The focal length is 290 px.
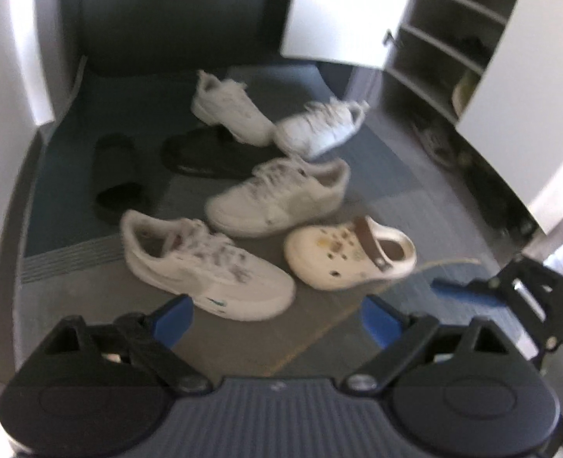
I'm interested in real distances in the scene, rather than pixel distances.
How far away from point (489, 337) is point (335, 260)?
0.394 m

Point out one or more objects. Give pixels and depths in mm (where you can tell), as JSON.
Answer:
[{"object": "open shoe cabinet", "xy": [437, 51]}, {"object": "floor", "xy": [379, 168], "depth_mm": 762}, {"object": "cream clog", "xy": [350, 251], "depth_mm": 470}]

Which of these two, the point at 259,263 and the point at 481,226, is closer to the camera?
the point at 259,263

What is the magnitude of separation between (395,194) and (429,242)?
0.523 ft

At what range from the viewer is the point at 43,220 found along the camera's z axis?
461 millimetres

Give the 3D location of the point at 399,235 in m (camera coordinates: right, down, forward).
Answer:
(0.240, 0.013, 0.551)

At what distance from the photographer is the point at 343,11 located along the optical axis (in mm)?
669

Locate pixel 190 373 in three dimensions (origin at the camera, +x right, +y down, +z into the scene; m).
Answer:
(-0.023, 0.037, 0.064)

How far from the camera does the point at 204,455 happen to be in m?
0.039

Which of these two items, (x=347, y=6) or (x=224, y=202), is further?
(x=347, y=6)

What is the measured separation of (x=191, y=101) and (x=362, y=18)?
23.72 inches

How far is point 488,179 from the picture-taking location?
30.06 inches

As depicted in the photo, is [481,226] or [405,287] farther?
[481,226]

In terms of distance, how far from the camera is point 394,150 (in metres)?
0.850

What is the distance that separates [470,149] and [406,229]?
0.576 meters

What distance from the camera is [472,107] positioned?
0.602 m

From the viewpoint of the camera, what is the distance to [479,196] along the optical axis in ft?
2.577

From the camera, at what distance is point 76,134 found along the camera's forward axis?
2.055 feet
